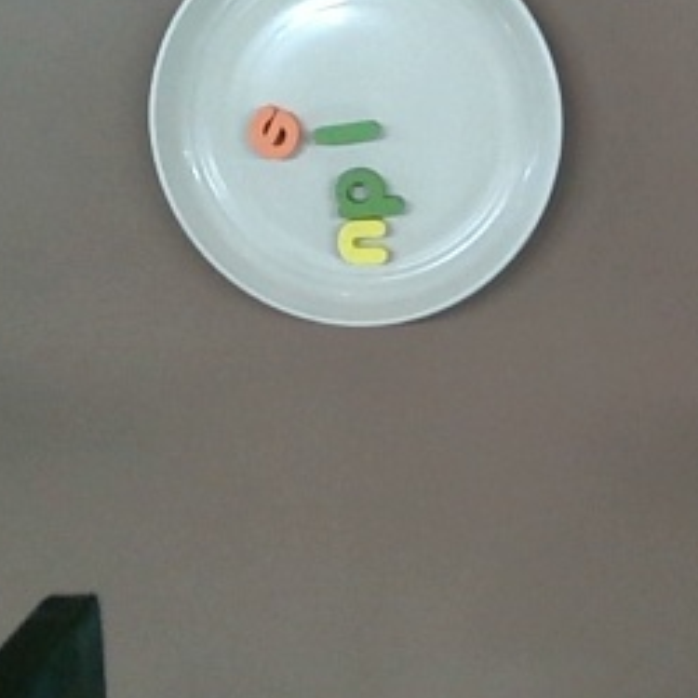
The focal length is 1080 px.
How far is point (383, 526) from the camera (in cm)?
58.0
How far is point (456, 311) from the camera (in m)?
0.558
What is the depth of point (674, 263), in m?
0.550
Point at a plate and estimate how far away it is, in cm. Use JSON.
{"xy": [347, 18], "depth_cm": 52.9}
